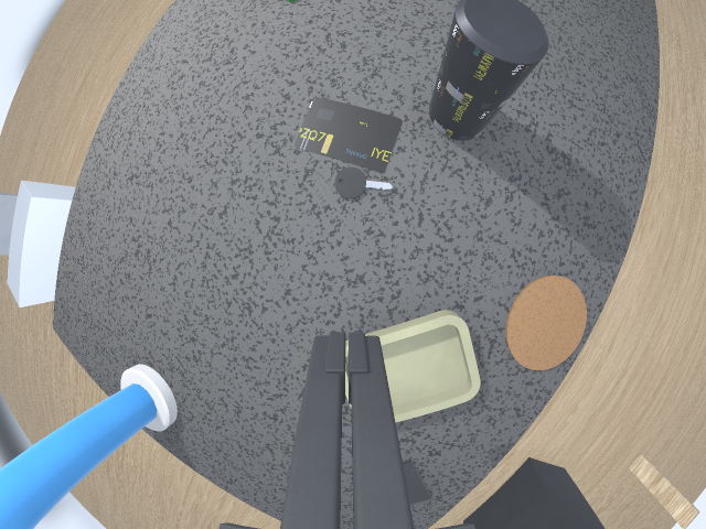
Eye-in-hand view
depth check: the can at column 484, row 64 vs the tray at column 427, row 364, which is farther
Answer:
The tray
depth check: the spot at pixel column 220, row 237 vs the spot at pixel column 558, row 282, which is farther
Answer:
The spot at pixel column 220, row 237
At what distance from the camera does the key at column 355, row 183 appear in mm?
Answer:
244 mm
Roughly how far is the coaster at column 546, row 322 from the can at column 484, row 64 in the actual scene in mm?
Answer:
224 mm
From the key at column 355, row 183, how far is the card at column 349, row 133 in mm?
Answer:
47 mm
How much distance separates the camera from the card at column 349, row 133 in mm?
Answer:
244 mm
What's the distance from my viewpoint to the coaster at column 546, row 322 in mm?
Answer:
231 mm
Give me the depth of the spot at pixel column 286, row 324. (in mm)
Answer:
265 mm
